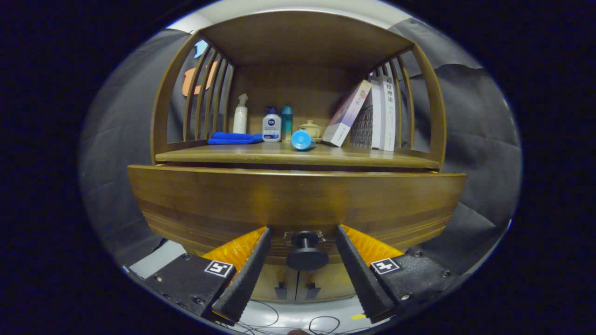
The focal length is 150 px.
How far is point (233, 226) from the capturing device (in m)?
0.13

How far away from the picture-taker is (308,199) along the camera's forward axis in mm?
127

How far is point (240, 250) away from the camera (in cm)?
9.0

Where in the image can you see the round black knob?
(306, 254)

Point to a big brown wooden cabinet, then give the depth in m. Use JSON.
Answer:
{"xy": [298, 140], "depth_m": 0.222}

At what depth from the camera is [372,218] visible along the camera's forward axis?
0.455 feet

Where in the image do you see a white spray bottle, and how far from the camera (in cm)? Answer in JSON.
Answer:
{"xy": [240, 114], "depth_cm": 43.4}

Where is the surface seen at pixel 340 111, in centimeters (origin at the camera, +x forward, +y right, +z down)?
(40.8, 11.5, -20.0)

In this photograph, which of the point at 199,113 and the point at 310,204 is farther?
the point at 199,113

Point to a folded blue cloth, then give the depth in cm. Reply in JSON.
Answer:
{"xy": [234, 138], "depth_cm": 37.0}

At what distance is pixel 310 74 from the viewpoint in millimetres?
453

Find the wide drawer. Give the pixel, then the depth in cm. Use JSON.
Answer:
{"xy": [298, 197], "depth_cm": 12.6}

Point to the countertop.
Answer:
[260,153]

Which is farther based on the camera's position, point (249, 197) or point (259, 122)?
point (259, 122)

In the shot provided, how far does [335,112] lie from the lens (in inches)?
18.80

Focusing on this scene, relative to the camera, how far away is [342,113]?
37.7 cm

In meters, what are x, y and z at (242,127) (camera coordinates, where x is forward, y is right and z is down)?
(0.444, -0.195, -0.161)

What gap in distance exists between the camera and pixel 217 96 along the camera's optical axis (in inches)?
14.35

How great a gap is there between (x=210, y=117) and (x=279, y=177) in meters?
0.39

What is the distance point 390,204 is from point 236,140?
37.2 centimetres

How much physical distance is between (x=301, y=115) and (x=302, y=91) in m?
0.11

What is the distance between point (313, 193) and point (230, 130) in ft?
1.56

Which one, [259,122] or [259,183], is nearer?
[259,183]
